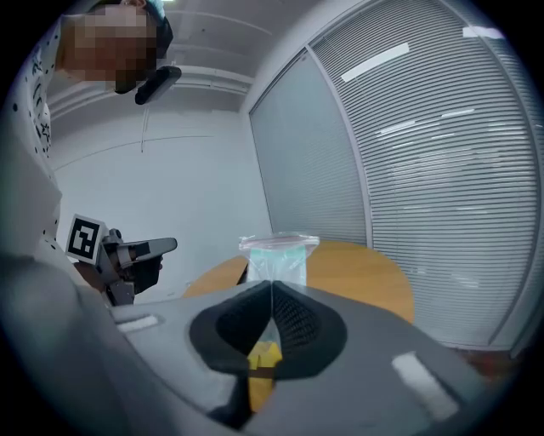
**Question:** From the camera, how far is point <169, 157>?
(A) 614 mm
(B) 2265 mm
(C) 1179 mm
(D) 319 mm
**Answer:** (C)

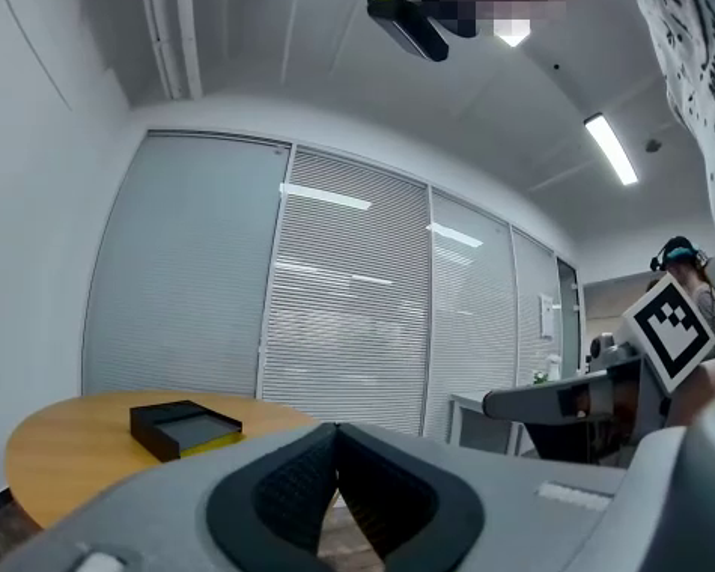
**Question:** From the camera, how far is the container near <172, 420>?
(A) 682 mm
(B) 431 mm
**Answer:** (B)

